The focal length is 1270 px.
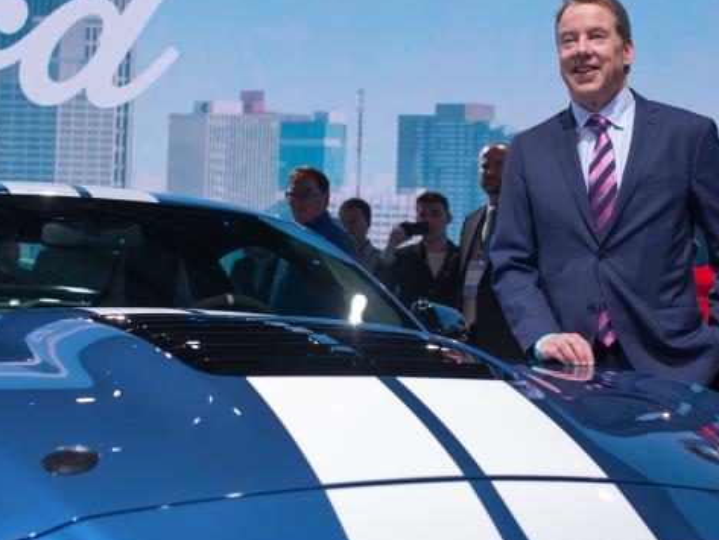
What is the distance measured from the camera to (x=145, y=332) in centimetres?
189

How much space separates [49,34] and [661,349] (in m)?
8.03

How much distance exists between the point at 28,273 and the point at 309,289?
0.61 meters

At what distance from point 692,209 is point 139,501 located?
1.64m

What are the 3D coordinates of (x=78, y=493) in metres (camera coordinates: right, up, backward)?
(-0.28, -0.22, -1.24)

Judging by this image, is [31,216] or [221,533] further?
[31,216]

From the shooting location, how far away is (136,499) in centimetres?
123

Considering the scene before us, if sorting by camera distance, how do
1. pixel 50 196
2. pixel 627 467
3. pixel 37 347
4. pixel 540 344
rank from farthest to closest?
1. pixel 50 196
2. pixel 540 344
3. pixel 37 347
4. pixel 627 467

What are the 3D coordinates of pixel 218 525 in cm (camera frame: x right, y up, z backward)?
(-14, -24, -120)

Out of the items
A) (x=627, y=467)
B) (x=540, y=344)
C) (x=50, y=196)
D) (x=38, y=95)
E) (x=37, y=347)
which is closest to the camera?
(x=627, y=467)

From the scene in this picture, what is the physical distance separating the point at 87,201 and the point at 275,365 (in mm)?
1218

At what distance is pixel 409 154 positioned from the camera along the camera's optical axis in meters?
13.0

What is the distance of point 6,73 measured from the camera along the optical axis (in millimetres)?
9762

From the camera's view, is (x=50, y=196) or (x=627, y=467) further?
(x=50, y=196)

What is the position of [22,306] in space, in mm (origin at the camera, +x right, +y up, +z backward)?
(-666, -72, -2470)

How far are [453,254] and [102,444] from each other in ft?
19.5

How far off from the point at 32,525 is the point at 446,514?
0.41m

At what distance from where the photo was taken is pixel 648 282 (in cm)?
252

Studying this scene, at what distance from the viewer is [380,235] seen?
18770 mm

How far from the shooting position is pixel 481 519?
1.29 metres

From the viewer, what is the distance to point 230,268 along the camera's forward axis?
2.84m

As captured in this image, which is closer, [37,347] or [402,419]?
[402,419]

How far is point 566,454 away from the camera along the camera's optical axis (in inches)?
59.0
